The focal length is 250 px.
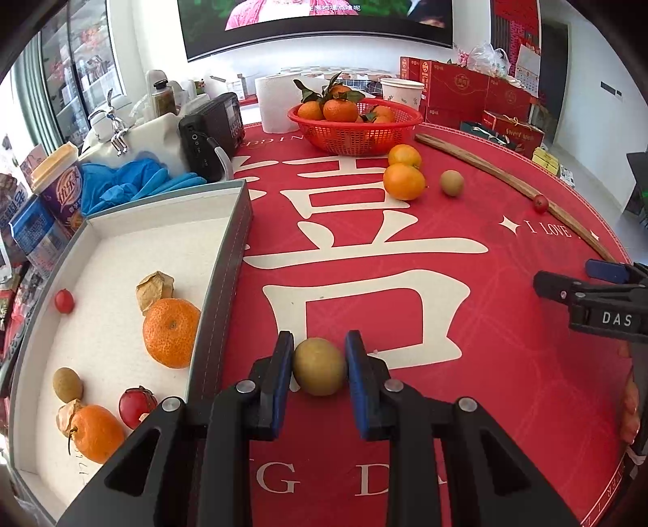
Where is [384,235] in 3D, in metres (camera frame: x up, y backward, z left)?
(0.030, -0.177, -0.050)

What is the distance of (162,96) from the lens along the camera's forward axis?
6.65 inches

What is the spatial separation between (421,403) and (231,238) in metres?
0.13

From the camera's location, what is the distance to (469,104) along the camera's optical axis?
3.084ft

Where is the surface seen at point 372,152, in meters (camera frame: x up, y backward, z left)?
(0.142, -0.253, -0.063)

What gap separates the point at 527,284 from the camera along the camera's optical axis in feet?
0.45

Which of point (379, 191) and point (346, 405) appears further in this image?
point (379, 191)

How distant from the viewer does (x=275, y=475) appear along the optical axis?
3.41 inches

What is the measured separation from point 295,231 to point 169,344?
12.2 centimetres

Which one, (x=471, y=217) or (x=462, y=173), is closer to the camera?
(x=471, y=217)

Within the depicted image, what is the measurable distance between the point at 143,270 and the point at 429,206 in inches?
9.87

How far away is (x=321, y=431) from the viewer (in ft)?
0.33

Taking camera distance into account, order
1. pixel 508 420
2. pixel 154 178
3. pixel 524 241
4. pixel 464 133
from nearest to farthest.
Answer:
pixel 508 420
pixel 524 241
pixel 154 178
pixel 464 133

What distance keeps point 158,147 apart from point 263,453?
0.950 ft

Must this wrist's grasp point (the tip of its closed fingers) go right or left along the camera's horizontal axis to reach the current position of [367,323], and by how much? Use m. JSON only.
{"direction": "right", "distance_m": 0.028}

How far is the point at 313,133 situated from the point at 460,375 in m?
0.27

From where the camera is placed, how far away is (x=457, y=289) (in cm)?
14.3

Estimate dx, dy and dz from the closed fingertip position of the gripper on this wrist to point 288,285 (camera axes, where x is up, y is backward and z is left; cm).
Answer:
(2.9, -2.4, 1.8)

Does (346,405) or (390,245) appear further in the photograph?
(390,245)

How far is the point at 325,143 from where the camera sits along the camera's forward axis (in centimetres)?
25.3

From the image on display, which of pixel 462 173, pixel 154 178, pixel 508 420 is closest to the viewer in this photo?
pixel 508 420

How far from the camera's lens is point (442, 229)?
178mm

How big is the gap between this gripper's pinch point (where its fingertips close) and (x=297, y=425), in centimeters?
4.6

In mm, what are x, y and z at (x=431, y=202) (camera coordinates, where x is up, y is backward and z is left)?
(67, -202, -102)

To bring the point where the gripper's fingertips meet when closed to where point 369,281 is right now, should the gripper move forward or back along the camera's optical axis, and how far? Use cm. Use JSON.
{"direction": "forward", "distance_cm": 2.2}

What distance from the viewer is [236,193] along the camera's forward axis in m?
0.17

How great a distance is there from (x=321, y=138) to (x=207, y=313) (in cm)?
22.6
